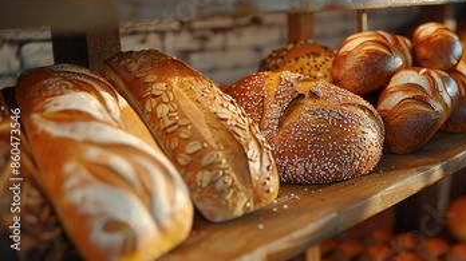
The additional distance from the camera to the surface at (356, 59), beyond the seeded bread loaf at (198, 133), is 216 millimetres.
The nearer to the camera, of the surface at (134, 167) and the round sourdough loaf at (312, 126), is the surface at (134, 167).
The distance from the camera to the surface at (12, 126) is 893 millimetres.
